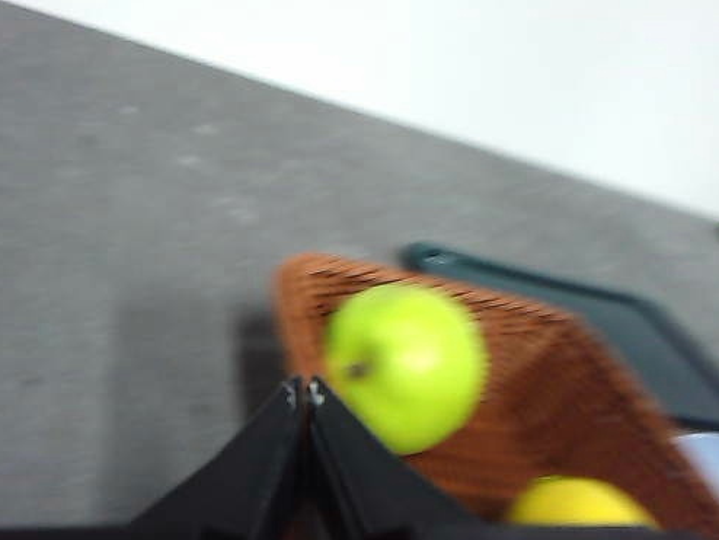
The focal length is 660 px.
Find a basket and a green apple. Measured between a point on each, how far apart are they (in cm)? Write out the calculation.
Basket: at (563, 409), depth ≈ 35.4 cm
Green apple: at (405, 345), depth ≈ 26.3 cm
Gap in the image plane ≈ 10.8 cm
Depth gap = 35.4 - 26.3 = 9.1 cm
Total distance = √(gap in the image plane² + depth gap²) = √(10.8² + 9.1²) = 14.1 cm
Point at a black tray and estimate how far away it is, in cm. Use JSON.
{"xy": [674, 367], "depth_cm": 52.7}
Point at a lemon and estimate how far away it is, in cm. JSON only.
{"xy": [553, 498], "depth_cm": 25.0}
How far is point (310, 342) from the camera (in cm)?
26.2
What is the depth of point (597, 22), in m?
0.83
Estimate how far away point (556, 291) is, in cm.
57.2
